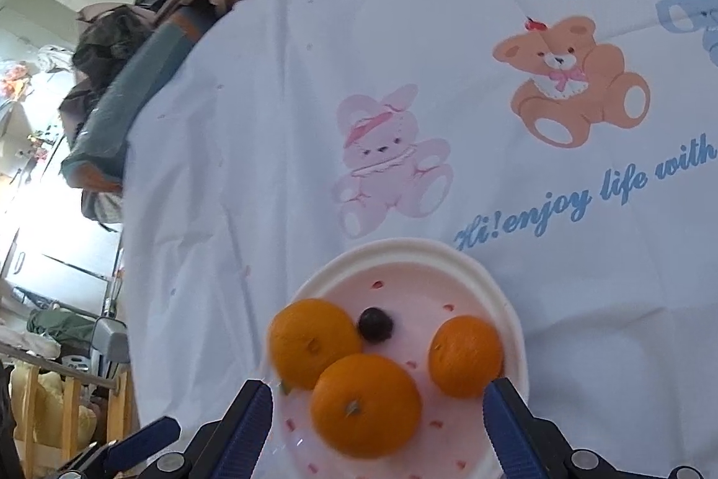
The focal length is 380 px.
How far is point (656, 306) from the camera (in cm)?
15.6
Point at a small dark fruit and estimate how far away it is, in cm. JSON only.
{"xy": [373, 324], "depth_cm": 25.2}
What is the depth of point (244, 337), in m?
0.32
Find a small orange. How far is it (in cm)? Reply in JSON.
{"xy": [366, 402], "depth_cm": 19.1}
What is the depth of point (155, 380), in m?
0.37
